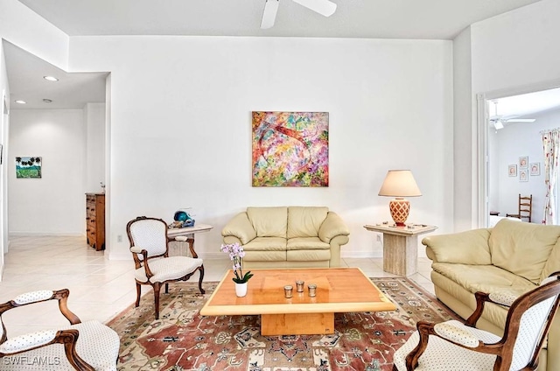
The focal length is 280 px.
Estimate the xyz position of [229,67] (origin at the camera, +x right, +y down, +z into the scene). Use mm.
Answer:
(-812, -1900, 4527)

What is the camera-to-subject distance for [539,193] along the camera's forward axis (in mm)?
6750

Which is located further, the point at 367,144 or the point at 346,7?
the point at 367,144

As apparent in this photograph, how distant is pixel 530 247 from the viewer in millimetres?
2398

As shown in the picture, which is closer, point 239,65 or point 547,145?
point 239,65

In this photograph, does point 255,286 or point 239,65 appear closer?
point 255,286

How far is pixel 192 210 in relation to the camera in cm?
454

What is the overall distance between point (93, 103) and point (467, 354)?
7386mm

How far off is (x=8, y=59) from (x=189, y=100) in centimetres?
258

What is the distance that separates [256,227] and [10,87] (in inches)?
211

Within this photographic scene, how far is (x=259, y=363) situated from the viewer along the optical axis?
1878 millimetres

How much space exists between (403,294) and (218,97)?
3.80 meters

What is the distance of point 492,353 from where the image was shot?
1182mm

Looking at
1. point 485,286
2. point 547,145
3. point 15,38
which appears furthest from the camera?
point 547,145

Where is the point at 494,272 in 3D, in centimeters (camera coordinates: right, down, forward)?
(187, 76, 244)

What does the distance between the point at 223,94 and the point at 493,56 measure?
13.1 feet

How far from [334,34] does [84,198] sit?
249 inches

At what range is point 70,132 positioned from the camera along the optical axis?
658cm

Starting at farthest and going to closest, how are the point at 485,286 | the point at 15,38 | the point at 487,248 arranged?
the point at 15,38, the point at 487,248, the point at 485,286

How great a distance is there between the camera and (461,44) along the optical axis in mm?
4344

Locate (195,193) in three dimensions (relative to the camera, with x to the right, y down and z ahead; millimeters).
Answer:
(-1367, 135, 4539)

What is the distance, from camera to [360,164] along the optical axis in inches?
180

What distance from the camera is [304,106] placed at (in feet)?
14.9
